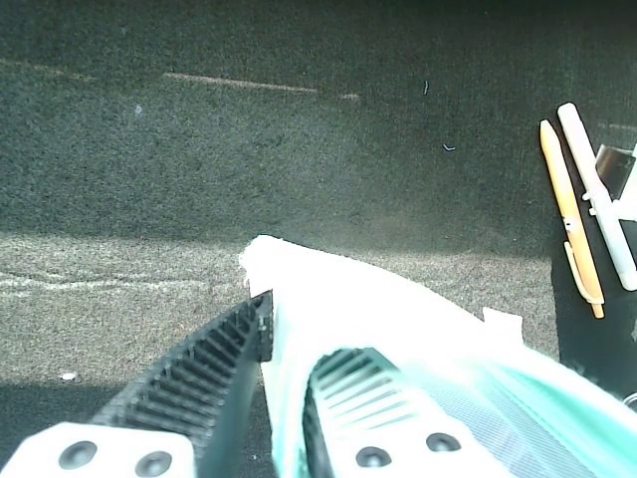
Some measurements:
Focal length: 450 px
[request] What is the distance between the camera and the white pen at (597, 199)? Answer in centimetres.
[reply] About 25.0 centimetres.
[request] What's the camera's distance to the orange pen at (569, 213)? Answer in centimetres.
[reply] About 24.9 centimetres.
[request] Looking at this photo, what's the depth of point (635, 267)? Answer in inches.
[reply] About 10.3 inches.
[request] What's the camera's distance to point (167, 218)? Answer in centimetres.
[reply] About 22.4 centimetres.
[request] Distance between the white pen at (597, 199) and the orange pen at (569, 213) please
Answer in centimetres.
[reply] About 1.8 centimetres.
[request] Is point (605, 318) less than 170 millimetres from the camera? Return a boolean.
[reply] False
